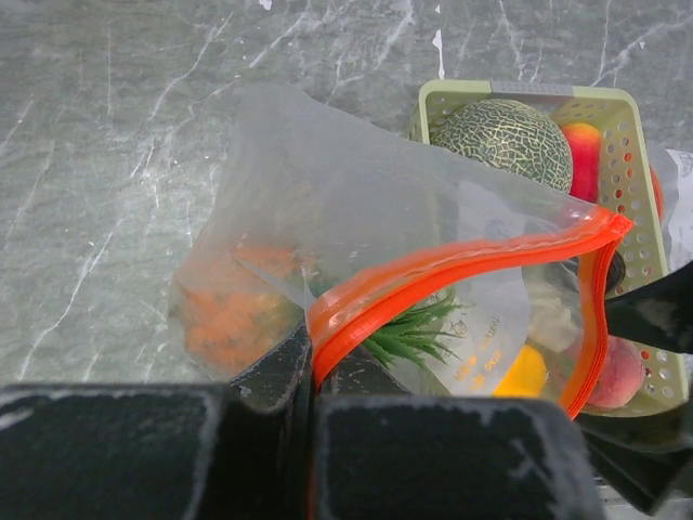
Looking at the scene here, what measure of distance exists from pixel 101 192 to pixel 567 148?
37.8 cm

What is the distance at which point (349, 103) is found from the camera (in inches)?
16.13

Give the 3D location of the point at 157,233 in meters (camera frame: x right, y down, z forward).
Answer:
(-0.159, -0.025, 0.357)

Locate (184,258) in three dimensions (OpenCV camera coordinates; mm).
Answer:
(-136, -4, 359)

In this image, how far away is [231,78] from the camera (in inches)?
15.32

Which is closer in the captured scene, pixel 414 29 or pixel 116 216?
pixel 116 216

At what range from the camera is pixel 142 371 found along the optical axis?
34.0 cm

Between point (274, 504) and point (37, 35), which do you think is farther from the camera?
point (37, 35)

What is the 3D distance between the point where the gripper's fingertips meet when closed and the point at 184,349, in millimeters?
246

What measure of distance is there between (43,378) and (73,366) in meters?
0.022

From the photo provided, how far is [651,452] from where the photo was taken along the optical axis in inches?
7.85

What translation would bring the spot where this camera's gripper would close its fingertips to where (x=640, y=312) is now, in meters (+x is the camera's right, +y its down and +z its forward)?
(0.199, 0.015, 0.136)

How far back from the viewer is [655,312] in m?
0.278

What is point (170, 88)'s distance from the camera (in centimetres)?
37.7

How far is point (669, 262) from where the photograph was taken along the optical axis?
430 mm

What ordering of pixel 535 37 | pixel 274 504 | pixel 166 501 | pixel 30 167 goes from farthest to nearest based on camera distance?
pixel 535 37 → pixel 30 167 → pixel 274 504 → pixel 166 501

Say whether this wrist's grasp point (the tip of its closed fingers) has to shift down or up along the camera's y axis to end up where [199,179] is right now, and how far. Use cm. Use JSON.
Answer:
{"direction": "up", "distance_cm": 9.2}

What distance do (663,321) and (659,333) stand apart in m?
0.013

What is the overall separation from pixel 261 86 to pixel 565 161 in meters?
0.271

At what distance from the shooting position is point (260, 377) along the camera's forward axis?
0.084 meters

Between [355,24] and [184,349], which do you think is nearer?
[184,349]

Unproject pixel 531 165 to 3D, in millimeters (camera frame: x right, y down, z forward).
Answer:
(134, -70, 304)

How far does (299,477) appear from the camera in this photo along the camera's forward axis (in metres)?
0.062

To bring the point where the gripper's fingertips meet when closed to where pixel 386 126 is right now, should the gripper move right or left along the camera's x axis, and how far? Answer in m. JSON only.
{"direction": "right", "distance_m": 0.038}

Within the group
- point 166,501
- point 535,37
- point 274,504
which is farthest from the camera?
point 535,37

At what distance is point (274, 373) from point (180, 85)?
369 millimetres

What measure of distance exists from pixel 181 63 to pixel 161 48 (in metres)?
0.022
